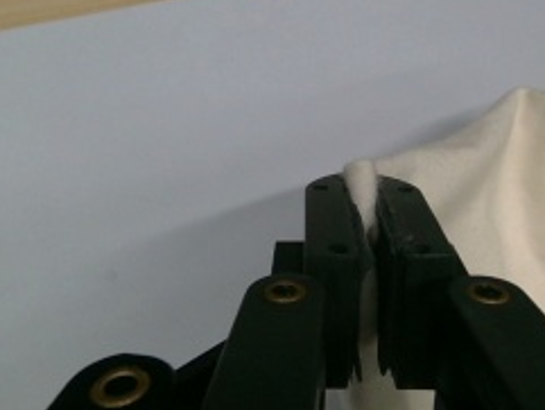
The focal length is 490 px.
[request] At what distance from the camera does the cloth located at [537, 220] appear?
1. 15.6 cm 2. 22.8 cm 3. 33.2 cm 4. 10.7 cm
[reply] 1
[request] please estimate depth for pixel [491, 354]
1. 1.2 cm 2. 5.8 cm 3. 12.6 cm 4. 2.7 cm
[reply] 2
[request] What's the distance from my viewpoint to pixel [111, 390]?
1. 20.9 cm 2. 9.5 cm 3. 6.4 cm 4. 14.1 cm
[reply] 3
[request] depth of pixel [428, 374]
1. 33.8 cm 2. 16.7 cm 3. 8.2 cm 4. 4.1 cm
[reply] 3
